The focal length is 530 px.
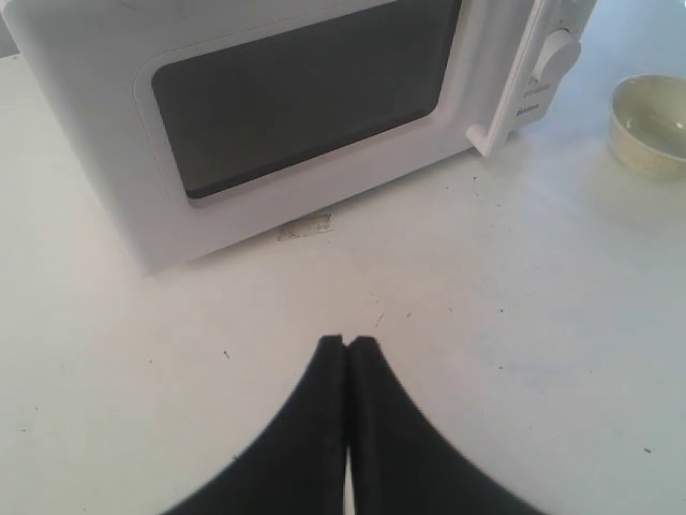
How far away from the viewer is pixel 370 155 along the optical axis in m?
0.442

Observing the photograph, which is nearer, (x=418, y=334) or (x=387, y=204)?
(x=418, y=334)

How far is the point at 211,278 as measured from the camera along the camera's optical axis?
1.463 feet

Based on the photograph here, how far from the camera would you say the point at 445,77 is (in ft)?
1.393

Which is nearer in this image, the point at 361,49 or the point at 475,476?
the point at 475,476

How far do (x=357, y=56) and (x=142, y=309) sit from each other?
258 mm

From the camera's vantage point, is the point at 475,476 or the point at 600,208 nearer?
the point at 475,476

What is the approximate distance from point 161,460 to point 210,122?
0.225 metres

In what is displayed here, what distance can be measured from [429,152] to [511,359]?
0.195 m

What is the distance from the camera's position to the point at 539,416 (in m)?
0.382

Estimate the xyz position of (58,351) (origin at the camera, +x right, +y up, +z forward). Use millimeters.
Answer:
(-213, -88, 401)

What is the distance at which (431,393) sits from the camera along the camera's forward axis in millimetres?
390

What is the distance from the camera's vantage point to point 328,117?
0.384 metres

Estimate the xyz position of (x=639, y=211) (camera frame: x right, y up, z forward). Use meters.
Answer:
(0.286, 0.021, 0.511)

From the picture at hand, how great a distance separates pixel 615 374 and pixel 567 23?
0.896 feet

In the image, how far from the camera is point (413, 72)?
398 mm

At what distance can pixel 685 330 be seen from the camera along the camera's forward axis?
1.412 feet

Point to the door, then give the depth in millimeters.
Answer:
(301, 97), 355 millimeters
